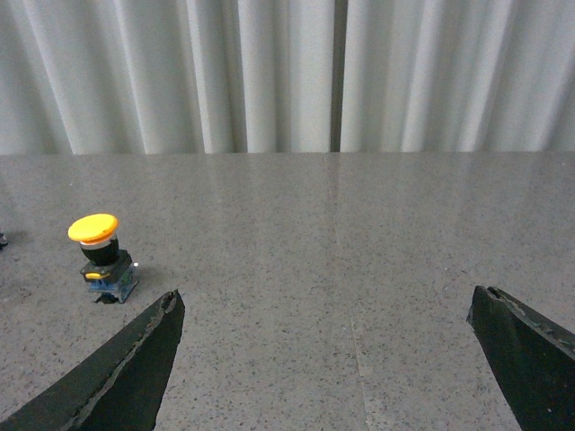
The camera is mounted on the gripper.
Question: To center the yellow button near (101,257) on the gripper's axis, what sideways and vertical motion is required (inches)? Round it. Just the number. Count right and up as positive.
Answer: [-7, -5]

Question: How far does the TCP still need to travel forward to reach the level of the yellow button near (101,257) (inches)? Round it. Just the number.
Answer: 7

